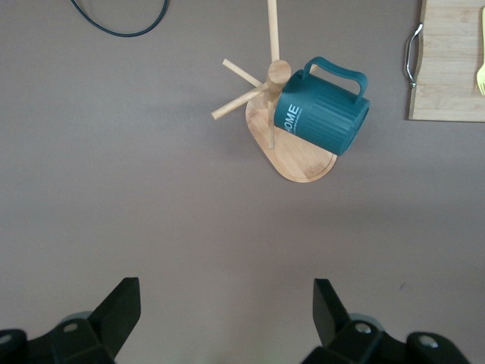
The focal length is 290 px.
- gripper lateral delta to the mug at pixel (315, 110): Right: 9.5 centimeters
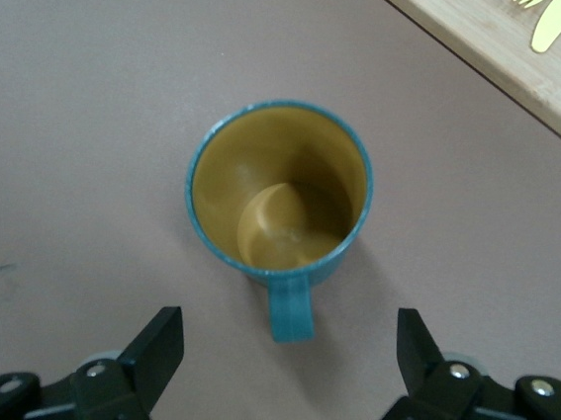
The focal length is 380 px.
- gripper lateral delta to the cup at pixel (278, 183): Left: 1.4 centimeters
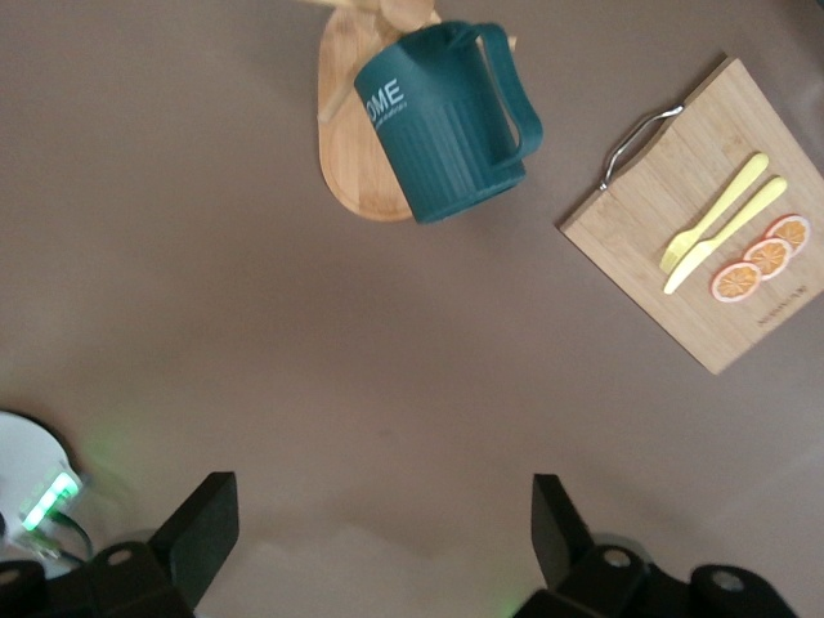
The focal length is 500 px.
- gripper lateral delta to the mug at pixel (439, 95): Right: 2.3 centimeters
